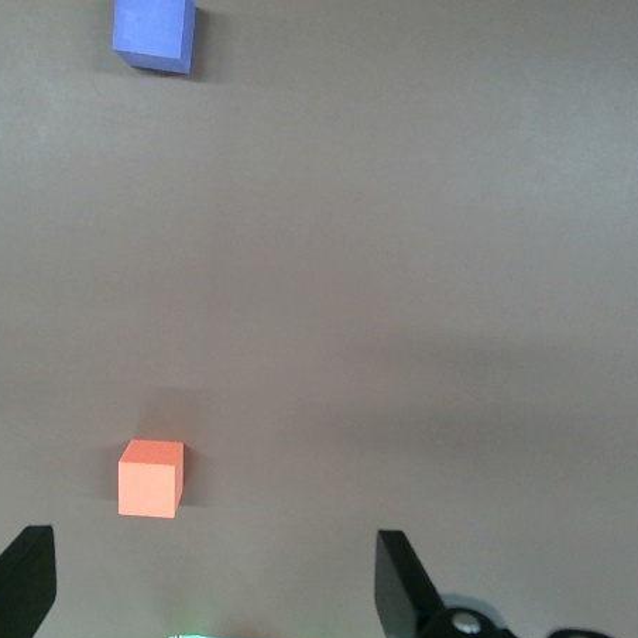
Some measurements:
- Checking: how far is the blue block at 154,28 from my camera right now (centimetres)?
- 46.7cm
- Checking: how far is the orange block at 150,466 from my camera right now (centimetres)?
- 57.6cm
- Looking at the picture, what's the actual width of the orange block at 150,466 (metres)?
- 0.067m
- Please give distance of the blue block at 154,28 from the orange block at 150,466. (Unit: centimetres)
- 41.7cm
